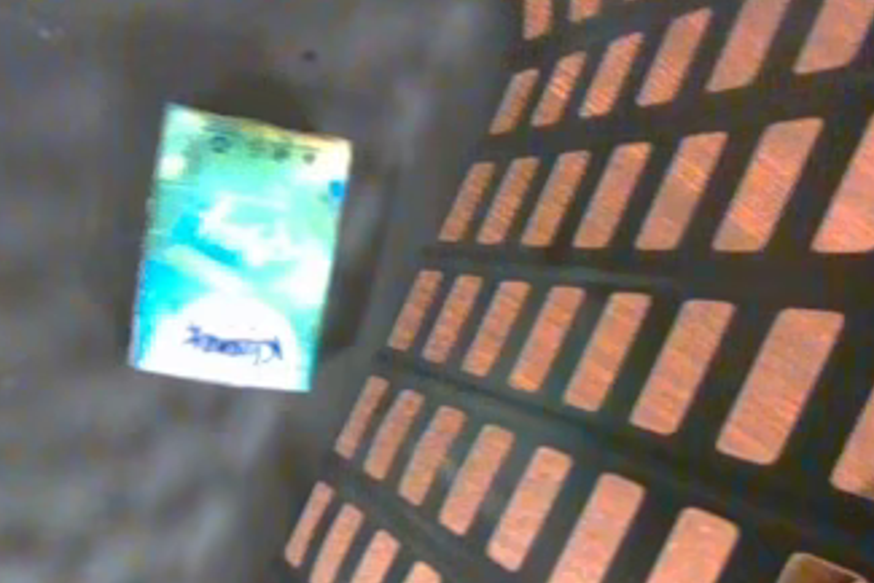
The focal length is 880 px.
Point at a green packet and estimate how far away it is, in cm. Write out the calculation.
Pixel: (248, 200)
Opposite edges: (215, 383), (261, 124)
Apparent span = sqrt((261 - 215)^2 + (383 - 124)^2) = 263 px
Physical span ≈ 7.2 cm
Distance = focal length * physical span / apparent span = 880 * 7.2 / 263 = 24.1 cm
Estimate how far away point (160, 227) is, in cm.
23.8
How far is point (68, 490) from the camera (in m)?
0.268
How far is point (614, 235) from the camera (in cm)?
19.6
